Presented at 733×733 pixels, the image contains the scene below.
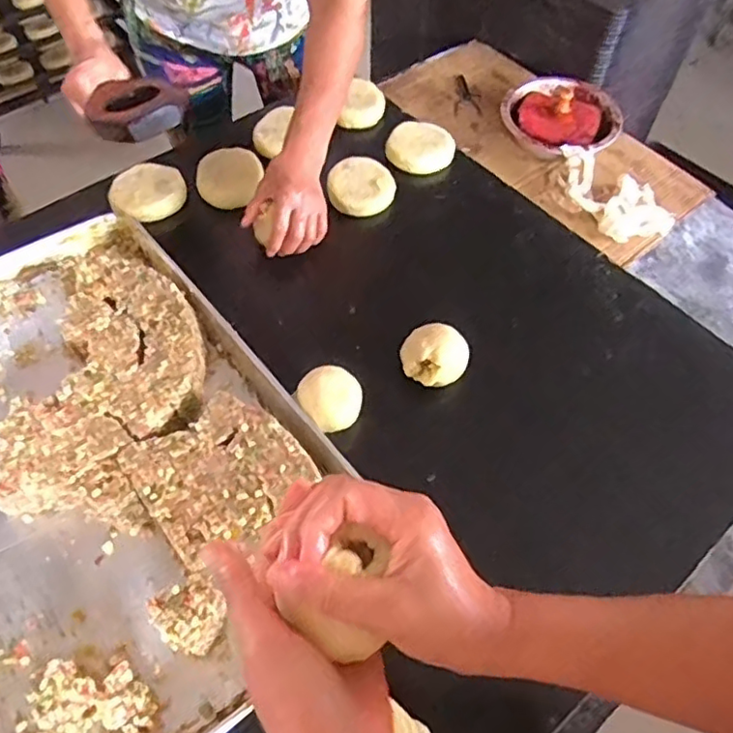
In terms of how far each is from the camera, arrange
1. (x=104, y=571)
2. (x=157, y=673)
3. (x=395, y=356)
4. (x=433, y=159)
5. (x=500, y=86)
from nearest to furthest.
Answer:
(x=157, y=673)
(x=104, y=571)
(x=395, y=356)
(x=433, y=159)
(x=500, y=86)

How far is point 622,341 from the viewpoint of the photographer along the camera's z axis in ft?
2.62

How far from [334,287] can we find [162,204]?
0.27 m

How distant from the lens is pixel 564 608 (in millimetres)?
330

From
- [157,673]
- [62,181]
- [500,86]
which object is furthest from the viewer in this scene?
[62,181]

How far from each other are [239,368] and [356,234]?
0.29 metres

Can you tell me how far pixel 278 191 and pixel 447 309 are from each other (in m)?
0.27

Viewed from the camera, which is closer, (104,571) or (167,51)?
(104,571)

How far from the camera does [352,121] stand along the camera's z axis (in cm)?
102.3

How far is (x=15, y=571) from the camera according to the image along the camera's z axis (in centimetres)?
61.6

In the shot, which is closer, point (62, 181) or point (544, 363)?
point (544, 363)

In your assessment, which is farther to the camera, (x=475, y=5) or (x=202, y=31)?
(x=475, y=5)

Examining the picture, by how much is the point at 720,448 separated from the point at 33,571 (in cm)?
76.3

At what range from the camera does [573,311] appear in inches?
32.51

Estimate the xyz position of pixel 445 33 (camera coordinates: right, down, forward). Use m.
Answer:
(0.163, -0.688, 1.281)

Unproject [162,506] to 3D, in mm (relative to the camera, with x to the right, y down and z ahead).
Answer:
(-199, 136, 605)

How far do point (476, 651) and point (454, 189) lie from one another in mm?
747

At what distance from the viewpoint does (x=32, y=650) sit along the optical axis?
0.57 meters

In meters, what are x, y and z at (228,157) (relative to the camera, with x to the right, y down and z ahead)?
(-0.202, -0.307, 0.910)

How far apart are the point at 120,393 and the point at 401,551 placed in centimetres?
47.2

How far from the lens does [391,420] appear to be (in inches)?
28.50

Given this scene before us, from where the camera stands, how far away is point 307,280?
0.86 metres

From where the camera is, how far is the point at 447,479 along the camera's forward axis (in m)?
0.69
